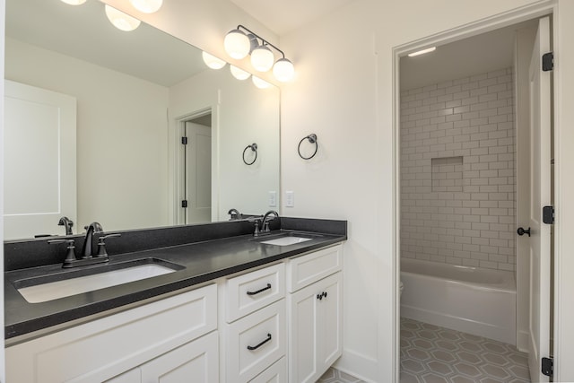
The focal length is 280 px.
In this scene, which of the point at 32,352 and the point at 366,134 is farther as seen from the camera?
the point at 366,134

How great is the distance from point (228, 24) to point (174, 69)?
0.52m

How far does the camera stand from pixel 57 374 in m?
0.71

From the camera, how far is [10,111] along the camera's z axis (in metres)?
1.07

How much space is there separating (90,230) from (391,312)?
1699 millimetres

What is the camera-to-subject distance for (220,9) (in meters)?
1.82

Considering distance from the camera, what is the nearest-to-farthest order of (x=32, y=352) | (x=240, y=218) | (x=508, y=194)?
(x=32, y=352) < (x=240, y=218) < (x=508, y=194)

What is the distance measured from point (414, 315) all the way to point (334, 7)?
2.73m

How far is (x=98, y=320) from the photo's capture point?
0.77 metres

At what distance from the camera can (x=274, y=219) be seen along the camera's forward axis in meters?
2.25

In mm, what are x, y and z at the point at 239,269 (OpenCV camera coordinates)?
(-196, 318, 1152)

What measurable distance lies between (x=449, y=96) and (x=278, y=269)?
3086 millimetres

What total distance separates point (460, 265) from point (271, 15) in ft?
10.6

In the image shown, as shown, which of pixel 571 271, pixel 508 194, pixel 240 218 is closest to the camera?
pixel 571 271

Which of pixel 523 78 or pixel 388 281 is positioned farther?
pixel 523 78

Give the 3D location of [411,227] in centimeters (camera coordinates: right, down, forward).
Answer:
(159, 46, 361)

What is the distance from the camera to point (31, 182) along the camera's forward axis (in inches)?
44.9

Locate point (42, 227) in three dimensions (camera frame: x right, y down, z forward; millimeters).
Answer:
(-1019, 150, 1179)

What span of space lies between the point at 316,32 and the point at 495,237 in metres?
2.79

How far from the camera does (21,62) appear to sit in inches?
43.9

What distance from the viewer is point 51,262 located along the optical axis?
1.17m

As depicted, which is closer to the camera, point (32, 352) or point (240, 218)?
point (32, 352)

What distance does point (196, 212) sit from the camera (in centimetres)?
178
